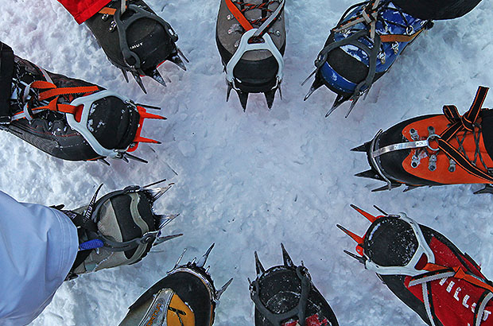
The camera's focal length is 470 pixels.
Q: The spot at pixel (5, 223) — depth?
[1] 1.212 metres
[2] 0.263 metres
[3] 0.565 metres
A: [3] 0.565 metres
Q: the steel spike at (91, 204) further from lens than the spot at pixel (15, 190)
[1] No
[2] Yes
A: [1] No
Q: Give the depth of the mountaineering boot at (118, 228) relative to the camera.
[1] 0.178 metres
[2] 0.279 metres
[3] 0.688 metres
[4] 0.438 metres
A: [3] 0.688 metres
